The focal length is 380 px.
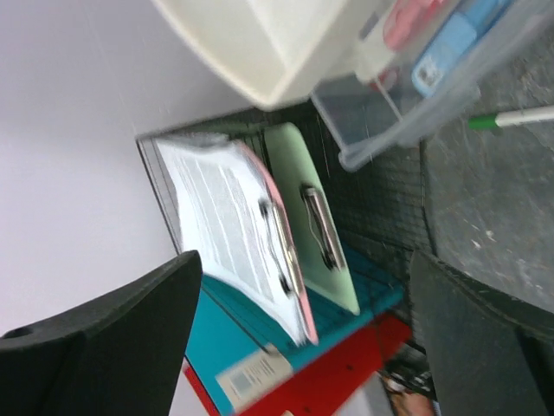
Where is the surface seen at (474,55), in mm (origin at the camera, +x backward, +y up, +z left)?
(-177, 76, -98)

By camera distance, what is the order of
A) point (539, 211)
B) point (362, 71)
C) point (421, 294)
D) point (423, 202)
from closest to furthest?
point (421, 294) < point (362, 71) < point (539, 211) < point (423, 202)

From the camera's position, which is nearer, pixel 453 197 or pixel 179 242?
pixel 453 197

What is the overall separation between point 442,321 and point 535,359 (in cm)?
4.6

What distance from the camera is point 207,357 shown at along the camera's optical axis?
46.8 centimetres

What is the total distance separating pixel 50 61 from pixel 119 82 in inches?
3.50

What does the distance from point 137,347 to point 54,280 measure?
561 mm

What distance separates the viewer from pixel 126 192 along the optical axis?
606 mm

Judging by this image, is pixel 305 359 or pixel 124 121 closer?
pixel 305 359

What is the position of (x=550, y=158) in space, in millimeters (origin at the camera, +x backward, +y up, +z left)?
(-313, 45, -246)

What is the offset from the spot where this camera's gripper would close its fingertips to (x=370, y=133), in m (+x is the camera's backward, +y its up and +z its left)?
(-0.104, 0.070, -0.053)

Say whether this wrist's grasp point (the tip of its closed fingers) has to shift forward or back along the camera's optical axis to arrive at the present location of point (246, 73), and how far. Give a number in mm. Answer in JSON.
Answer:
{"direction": "forward", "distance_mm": 100}

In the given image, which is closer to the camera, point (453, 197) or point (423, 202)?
point (453, 197)

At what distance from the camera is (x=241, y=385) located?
0.435m

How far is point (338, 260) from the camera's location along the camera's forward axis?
0.373 metres

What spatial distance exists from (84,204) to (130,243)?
87 millimetres

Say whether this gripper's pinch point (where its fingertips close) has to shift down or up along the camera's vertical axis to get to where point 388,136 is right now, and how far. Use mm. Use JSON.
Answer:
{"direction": "up", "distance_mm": 63}

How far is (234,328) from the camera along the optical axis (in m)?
0.499

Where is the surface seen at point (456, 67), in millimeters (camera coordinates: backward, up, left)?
(-191, 75, -96)

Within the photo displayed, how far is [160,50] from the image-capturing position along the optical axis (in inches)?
24.32

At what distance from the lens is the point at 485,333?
0.268 feet

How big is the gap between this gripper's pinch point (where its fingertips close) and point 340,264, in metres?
0.236

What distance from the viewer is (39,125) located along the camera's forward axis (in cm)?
55.1

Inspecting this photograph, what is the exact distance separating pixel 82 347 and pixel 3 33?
61.5 cm

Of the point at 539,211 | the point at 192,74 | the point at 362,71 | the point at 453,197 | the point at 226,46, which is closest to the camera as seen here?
the point at 226,46

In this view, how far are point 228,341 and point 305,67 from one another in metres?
0.375

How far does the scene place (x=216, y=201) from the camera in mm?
451
